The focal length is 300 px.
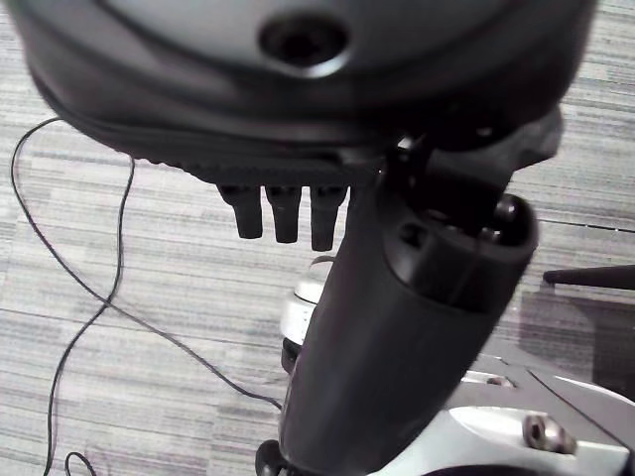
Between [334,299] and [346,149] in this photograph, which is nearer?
[346,149]

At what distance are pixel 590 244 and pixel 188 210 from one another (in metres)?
0.82

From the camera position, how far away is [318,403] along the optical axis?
9.6 centimetres

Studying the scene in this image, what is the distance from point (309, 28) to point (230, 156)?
2.8 cm

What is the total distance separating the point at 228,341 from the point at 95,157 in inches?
19.28

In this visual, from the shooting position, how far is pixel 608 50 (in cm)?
65.2

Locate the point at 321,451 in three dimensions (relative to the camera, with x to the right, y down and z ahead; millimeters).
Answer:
(2, 71, 105)

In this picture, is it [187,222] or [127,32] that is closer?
[127,32]

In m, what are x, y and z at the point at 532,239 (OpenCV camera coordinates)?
(0.047, -0.002, 0.065)

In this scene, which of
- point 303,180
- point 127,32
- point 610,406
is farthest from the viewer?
point 610,406

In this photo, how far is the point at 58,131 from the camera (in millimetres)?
650

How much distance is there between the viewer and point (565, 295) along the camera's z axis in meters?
0.58

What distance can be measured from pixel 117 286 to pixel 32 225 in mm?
234

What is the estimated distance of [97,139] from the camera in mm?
60

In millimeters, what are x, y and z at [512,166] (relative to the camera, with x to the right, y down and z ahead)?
(40, -17, 61)

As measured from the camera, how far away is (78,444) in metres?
0.56

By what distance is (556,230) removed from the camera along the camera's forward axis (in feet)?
1.97

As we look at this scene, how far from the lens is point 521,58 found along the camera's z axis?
0.04 meters

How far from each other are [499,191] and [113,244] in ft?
2.34

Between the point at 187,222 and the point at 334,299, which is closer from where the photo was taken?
the point at 334,299

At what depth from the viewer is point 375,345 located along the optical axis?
76 millimetres

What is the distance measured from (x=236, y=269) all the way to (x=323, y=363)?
0.54 meters

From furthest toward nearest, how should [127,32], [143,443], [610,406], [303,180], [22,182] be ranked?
1. [22,182]
2. [143,443]
3. [610,406]
4. [303,180]
5. [127,32]
